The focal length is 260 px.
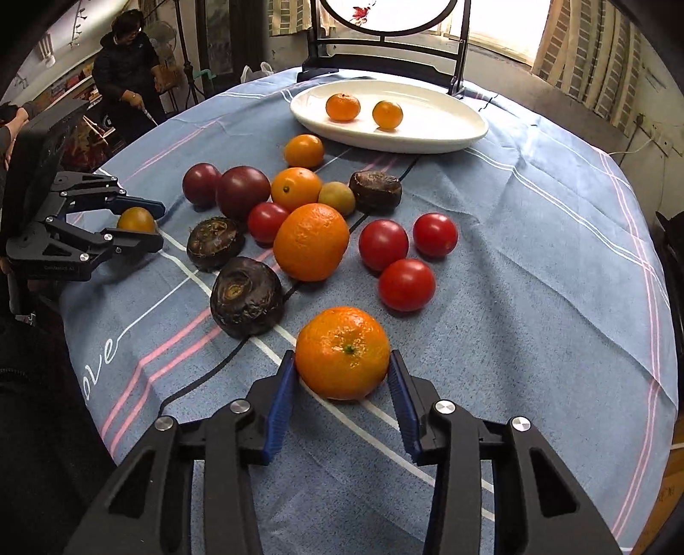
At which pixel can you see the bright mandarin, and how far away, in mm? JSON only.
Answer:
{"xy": [343, 351], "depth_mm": 102}

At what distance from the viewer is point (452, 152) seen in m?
0.252

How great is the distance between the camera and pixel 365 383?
10.3 centimetres

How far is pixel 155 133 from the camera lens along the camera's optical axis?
33.5 centimetres

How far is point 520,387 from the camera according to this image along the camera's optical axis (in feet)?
0.375

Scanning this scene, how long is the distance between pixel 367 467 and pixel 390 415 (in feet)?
0.094

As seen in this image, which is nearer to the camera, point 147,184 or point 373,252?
point 373,252

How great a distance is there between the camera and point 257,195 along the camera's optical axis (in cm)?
16.6

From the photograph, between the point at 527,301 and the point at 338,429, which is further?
the point at 527,301

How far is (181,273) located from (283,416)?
13.5cm

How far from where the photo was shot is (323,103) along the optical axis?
1.030 ft

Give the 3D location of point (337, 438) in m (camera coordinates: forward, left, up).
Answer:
(0.110, 0.003, -0.070)

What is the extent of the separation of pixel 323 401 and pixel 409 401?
5.3cm

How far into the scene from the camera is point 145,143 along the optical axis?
12.56 inches

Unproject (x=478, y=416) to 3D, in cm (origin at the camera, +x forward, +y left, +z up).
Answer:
(11.2, -6.9, -6.5)

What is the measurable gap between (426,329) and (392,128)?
246 mm

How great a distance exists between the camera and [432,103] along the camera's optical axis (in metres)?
0.316
